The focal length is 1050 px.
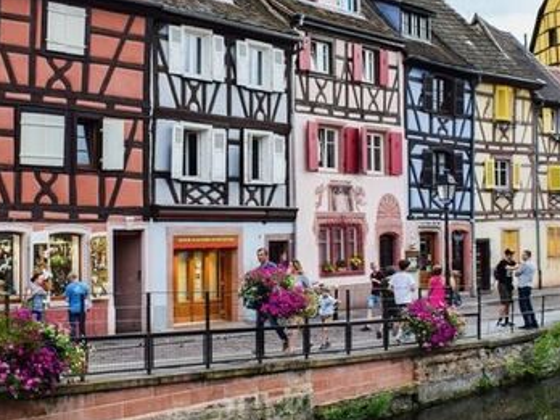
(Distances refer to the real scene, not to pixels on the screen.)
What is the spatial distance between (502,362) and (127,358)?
32.9ft

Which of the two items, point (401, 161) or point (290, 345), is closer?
point (290, 345)

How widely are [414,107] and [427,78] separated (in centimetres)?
126

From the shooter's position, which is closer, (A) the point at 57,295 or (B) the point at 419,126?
(A) the point at 57,295

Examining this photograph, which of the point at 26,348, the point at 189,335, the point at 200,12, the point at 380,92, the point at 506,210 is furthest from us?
the point at 506,210

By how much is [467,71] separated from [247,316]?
44.6 feet

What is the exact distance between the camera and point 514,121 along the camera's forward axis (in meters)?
37.6

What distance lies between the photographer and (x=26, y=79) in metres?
20.8

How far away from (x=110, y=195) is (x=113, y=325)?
415cm

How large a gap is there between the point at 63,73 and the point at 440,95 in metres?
16.0

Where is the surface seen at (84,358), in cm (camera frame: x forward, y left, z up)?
(1430, 266, -201)

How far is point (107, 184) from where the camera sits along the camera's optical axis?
22.4m

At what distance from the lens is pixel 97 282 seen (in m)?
22.0

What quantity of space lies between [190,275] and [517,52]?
68.4ft

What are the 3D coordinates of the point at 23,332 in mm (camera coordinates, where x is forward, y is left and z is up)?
(13399, 3272, -1559)

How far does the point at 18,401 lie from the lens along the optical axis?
13575mm

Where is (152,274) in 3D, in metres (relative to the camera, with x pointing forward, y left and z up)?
(23.50, 2.86, -1.44)

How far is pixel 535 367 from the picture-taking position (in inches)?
924

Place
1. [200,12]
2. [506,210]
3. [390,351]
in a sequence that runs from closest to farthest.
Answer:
1. [390,351]
2. [200,12]
3. [506,210]

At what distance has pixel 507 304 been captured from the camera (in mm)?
24602

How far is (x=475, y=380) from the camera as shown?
21648 millimetres

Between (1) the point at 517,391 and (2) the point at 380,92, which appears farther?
(2) the point at 380,92

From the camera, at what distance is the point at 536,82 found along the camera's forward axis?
37614mm
